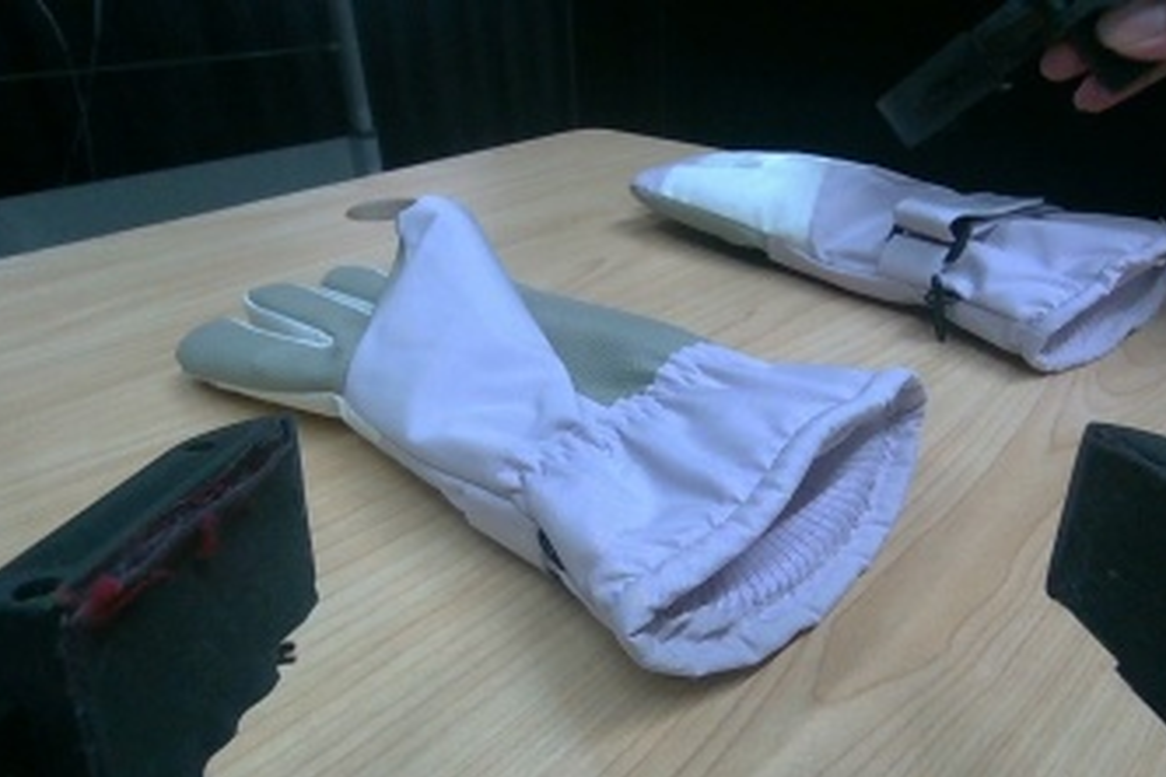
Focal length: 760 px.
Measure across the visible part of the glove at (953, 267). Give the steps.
Physical size ≈ 23.3 cm
Opposite edges: (652, 208), (1157, 307)
Size in the image = √((1157 − 652)² + (307 − 208)²) = 515 px
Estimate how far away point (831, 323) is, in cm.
31.0
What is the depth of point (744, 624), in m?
0.162
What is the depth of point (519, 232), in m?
0.422
